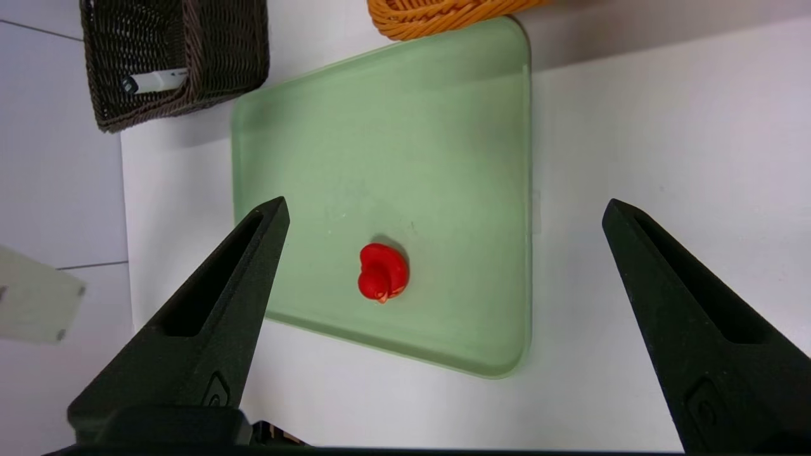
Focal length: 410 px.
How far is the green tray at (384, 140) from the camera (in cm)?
37.3
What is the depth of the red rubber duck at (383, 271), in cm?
34.6
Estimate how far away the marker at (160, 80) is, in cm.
37.2
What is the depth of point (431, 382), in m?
0.356
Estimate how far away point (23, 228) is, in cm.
67.1
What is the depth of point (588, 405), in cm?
27.6
